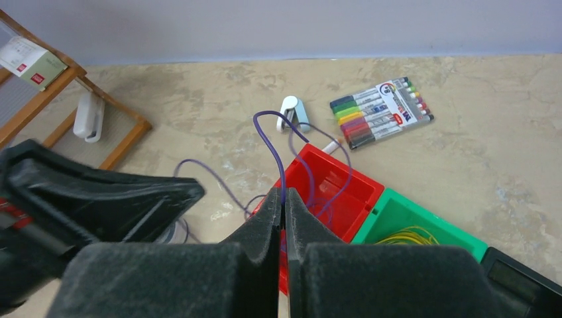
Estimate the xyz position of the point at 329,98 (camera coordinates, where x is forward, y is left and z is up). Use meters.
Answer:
(0.519, -0.077, 0.118)

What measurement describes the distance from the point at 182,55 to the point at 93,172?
506mm

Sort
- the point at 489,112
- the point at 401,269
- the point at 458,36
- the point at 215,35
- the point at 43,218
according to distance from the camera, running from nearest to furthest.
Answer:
the point at 401,269 → the point at 43,218 → the point at 489,112 → the point at 458,36 → the point at 215,35

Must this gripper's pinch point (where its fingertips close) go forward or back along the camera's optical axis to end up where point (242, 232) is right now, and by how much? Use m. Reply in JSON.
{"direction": "back", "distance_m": 0.062}

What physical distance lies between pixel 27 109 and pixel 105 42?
10.79 inches

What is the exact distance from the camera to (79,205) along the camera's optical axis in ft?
0.564

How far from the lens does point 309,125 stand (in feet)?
1.596

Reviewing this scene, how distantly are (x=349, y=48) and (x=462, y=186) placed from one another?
31.2 cm

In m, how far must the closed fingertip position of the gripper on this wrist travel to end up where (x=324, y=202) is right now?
0.297

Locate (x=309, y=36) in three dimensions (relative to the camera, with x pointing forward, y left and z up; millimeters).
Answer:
(530, -43, 236)

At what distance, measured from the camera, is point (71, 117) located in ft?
1.967

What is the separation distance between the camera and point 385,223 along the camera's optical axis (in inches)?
14.83

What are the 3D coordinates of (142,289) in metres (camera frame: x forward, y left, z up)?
(0.031, 0.016, -0.014)

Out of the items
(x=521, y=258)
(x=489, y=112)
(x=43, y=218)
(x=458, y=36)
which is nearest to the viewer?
(x=43, y=218)

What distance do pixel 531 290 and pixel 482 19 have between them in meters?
0.392

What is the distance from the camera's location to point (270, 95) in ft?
1.800

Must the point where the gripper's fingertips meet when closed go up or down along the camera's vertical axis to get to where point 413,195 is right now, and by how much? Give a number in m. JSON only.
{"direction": "down", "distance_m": 0.031}

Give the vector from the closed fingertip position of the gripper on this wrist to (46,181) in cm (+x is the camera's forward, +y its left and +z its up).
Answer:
(0.5, 12.9, 0.6)

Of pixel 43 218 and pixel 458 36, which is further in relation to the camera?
pixel 458 36

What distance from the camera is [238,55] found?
1.977 ft

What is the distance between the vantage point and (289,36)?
21.12 inches

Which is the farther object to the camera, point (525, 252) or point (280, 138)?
point (280, 138)

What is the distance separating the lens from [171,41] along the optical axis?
0.593 m

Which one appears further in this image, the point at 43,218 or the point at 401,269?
the point at 43,218

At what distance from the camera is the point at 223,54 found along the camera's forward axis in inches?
23.90

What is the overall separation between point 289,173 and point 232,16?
32.2cm

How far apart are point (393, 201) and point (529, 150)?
24.2 centimetres
